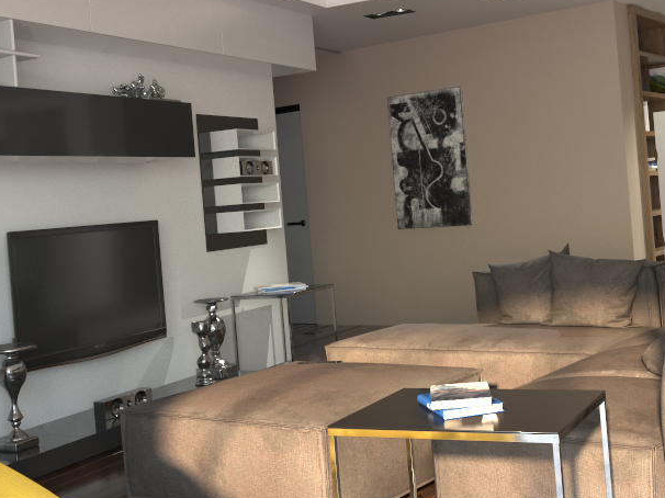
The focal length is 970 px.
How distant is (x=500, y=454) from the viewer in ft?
9.66

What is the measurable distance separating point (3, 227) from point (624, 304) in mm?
3111

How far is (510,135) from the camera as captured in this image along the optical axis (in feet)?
25.4

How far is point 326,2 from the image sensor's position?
672cm

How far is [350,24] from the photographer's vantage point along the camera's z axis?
7430 mm

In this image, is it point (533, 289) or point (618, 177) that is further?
point (618, 177)

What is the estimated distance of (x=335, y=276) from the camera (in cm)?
901

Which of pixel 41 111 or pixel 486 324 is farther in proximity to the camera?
pixel 486 324

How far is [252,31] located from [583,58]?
8.68 ft

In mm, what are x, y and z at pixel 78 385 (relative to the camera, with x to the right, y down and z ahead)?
(-1360, 730, 5392)

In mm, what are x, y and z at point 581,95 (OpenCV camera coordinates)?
(1932, -1189, 7325)

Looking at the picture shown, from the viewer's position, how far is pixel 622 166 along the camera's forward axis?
7165 millimetres

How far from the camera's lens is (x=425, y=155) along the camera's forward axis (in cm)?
824

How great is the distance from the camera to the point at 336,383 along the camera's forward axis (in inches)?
147

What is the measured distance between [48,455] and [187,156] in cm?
189

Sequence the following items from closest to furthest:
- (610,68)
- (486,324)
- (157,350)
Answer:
1. (486,324)
2. (157,350)
3. (610,68)

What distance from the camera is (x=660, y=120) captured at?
214cm

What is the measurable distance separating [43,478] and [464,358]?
1974 mm

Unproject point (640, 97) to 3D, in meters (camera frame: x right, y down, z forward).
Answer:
(2.40, -1.18, 7.31)

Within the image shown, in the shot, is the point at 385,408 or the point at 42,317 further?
the point at 42,317

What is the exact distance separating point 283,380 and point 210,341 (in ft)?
6.81

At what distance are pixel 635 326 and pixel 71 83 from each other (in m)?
3.29

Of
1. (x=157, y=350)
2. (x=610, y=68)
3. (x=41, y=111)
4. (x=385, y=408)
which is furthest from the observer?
(x=610, y=68)
